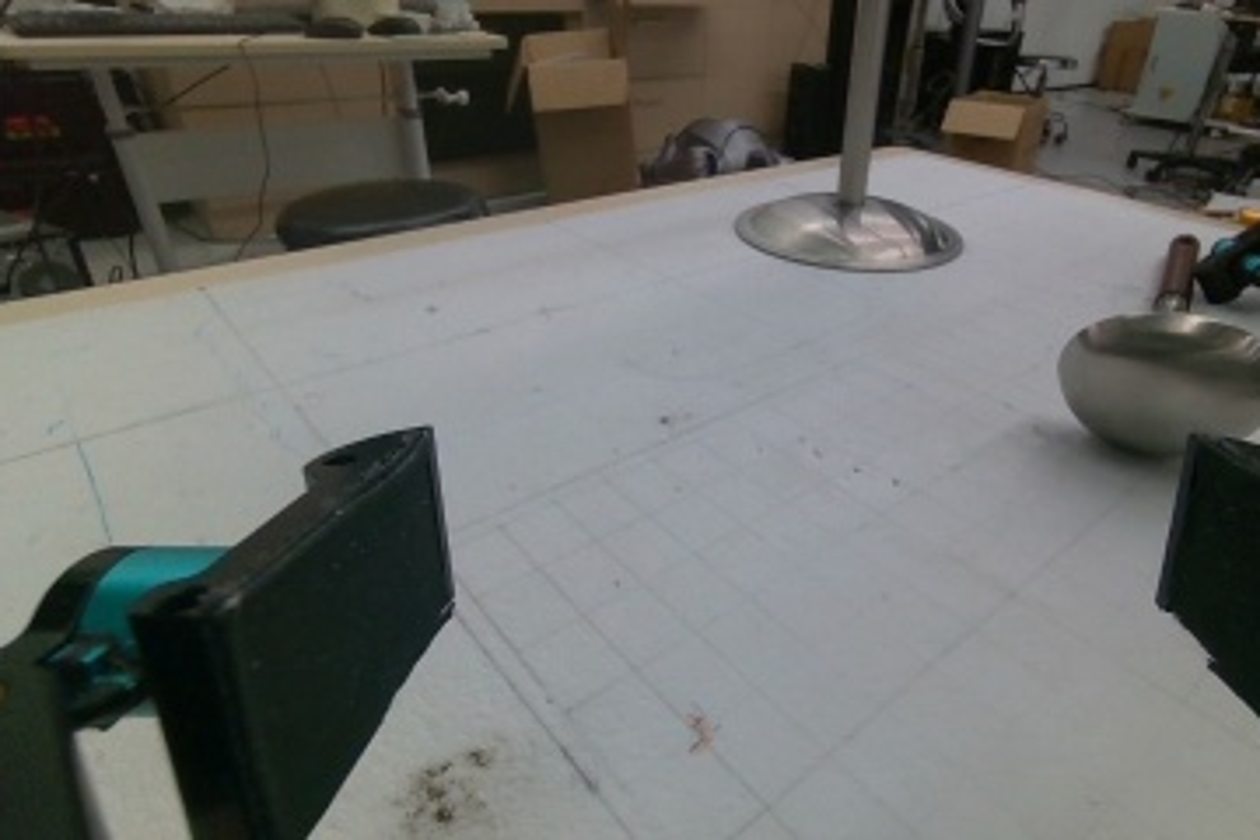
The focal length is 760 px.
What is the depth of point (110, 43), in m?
1.216
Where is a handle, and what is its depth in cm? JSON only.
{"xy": [1184, 260], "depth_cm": 45.0}
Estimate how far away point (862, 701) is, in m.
0.187
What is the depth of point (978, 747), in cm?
17.7
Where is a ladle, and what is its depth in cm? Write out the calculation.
Location: (1167, 376)
Opposite edges: (1105, 439), (1223, 325)
Span in pixels = sqrt((1223 - 1105)^2 + (439 - 325)^2) = 164 px
Real span: about 5.5 cm
Depth = focal length * real span / span in pixels = 760 * 5.5 / 164 = 25.5 cm
